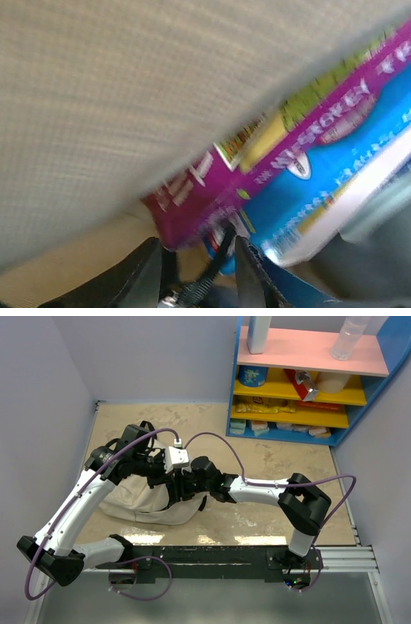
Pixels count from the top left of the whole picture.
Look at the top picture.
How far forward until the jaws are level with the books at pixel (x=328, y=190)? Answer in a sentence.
The forward offset of the books at pixel (x=328, y=190) from the gripper's fingertips along the gripper's axis is 0.6 cm.
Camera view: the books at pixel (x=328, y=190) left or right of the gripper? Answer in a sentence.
Compared with the jaws, the books at pixel (x=328, y=190) is off to the right.
